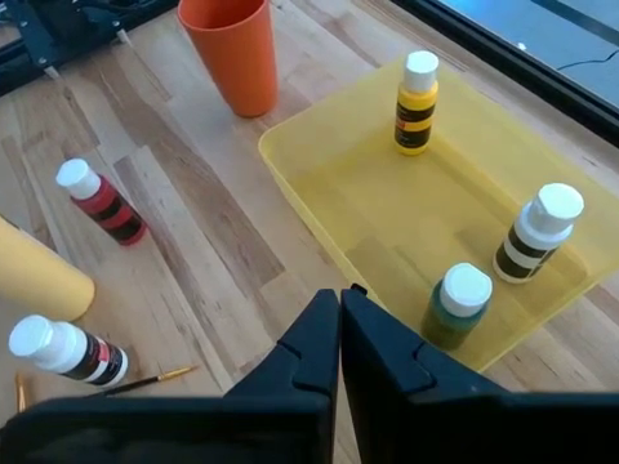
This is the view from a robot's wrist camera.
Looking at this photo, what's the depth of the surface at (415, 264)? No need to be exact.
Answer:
0.36 m.
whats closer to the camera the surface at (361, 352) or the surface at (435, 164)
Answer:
The surface at (361, 352).
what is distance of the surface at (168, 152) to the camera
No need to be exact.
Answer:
0.47 m.
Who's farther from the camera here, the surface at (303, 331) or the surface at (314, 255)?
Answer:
The surface at (314, 255).
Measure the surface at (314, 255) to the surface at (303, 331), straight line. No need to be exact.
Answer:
0.30 m.
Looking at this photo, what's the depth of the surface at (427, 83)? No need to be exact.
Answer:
0.34 m.
